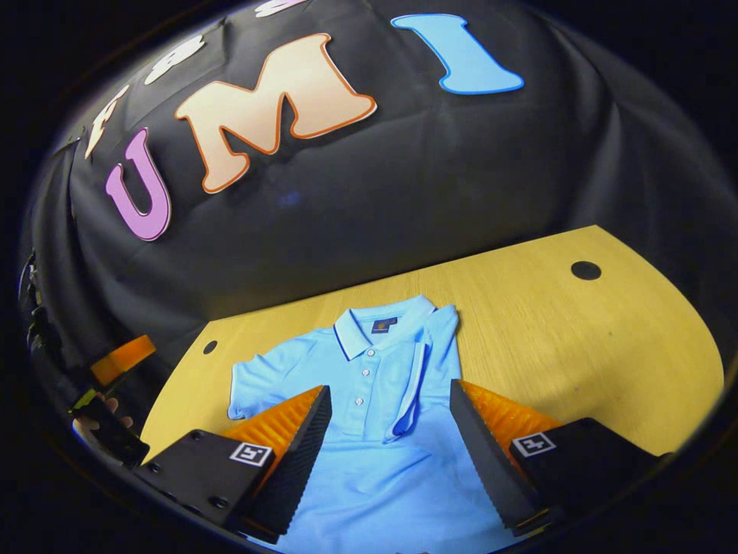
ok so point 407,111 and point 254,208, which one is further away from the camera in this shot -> point 254,208
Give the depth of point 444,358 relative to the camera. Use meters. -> 0.274
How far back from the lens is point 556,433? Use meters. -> 0.055
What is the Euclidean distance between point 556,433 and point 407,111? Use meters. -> 0.445
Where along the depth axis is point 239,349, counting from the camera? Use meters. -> 0.440
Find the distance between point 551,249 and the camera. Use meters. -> 0.375
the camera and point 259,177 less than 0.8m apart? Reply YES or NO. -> YES
